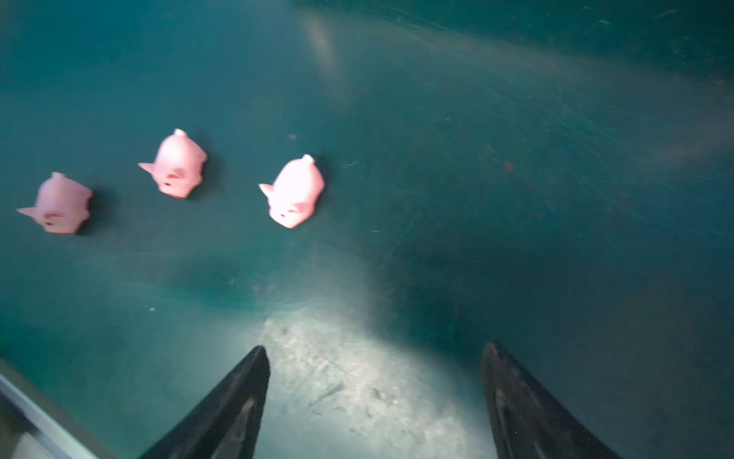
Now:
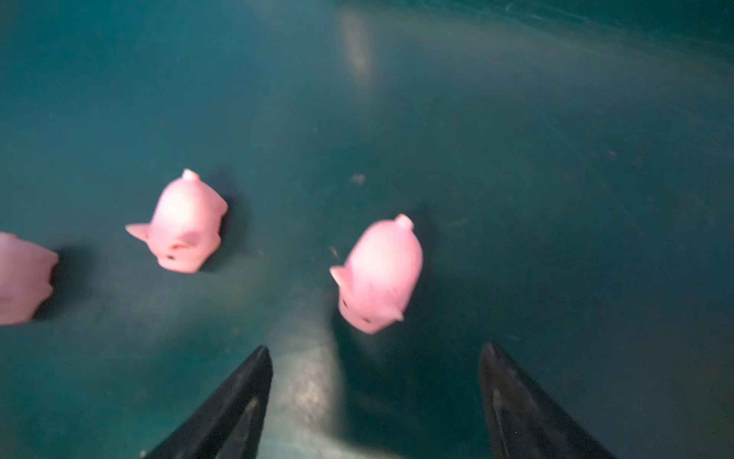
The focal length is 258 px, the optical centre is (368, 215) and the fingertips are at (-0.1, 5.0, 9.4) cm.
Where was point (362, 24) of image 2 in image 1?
[320, 24]
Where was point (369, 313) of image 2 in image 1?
[284, 210]
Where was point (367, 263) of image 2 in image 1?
[284, 183]
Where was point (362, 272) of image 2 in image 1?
[281, 188]
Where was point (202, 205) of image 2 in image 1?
[188, 152]
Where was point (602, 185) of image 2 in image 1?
[438, 138]
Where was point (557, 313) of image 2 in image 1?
[402, 216]
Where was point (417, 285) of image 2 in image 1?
[319, 198]
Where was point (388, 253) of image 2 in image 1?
[297, 177]
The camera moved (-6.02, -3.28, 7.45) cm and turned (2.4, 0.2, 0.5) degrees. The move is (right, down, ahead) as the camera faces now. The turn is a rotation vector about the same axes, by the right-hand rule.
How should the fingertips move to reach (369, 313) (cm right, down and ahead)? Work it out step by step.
Match in image 1: (284, 210)
Lens distortion: small
Corrected for the turn = (284, 210) rotated by (-2.4, -0.2, -0.5) degrees = (283, 222)
Parallax in y = 222 − 313 = -91 px
Pixels from centre = 222 − 215 = 7 px
Depth = (focal length × move down − pixels from centre × move ahead) / parallax = (258 × (-3.28) − 7 × 7.45) / (-91) = (-846.24 − 52.15) / (-91) = -898.39 / (-91) = 9.9 cm
Right of the camera ≈ 0.1 cm
Down from the camera ≈ 3.5 cm
Offset = (right, down, depth) − fingertips = (0.1, 3.5, 9.9) − (-0.1, 5.0, 9.4) = (0.2, -1.5, 0.5) cm
Between the fingers? maybe
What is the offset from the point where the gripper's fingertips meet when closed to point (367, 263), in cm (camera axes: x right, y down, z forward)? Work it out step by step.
Match in image 1: (284, 183)
Lens distortion: small
Corrected for the turn = (284, 183) rotated by (-2.4, -0.2, -0.5) degrees = (283, 195)
Parallax in x = 283 − 367 = -84 px
Pixels from centre = 283 − 368 = -85 px
Depth = (focal length × move right − pixels from centre × move ahead) / parallax = (258 × (-6.02) − (-85) × 7.45) / (-84) = (-1553.16 − (-633.25)) / (-84) = -919.91 / (-84) = 11.0 cm
Right of the camera = (x − centre x) × depth / focal length = (367 − 368) × 11.0 / 258 = 0.0 cm
Down from the camera = (y − centre y) × depth / focal length = (263 − 215) × 11.0 / 258 = 2.0 cm
Offset = (right, down, depth) − fingertips = (0.0, 2.0, 11.0) − (-0.1, 5.0, 9.4) = (0.1, -3.0, 1.6) cm
Between the fingers? no
